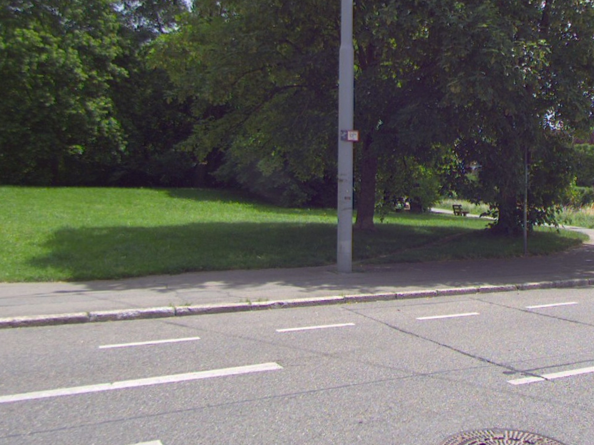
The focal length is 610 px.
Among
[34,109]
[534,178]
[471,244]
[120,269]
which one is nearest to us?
[120,269]

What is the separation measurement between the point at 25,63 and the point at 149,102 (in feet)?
37.6

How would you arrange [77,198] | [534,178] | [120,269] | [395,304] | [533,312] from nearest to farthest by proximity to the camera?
[533,312] < [395,304] < [120,269] < [534,178] < [77,198]

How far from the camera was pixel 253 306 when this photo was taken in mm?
8978

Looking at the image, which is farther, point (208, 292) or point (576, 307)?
point (208, 292)

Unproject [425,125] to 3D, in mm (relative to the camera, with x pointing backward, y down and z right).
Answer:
(-13480, -2091, 2889)

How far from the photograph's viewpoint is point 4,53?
34.2 m

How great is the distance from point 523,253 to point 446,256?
236cm

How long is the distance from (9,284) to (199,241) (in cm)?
547

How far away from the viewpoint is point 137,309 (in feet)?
28.0

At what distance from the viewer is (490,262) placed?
520 inches

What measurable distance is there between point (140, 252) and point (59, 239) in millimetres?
3010

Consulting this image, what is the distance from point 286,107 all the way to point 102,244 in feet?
18.7

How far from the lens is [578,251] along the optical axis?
15462 millimetres

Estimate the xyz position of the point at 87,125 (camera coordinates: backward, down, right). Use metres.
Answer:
(-36.34, -5.22, -11.49)

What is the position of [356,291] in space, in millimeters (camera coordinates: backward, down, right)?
(-9716, 1047, 953)

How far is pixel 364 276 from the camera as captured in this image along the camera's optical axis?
441 inches

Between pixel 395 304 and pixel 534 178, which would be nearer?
pixel 395 304

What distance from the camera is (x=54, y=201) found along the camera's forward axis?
2694cm

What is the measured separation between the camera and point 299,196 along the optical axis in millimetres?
34589

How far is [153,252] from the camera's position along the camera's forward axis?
1367cm

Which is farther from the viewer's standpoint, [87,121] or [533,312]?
[87,121]

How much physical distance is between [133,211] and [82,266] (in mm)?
12347
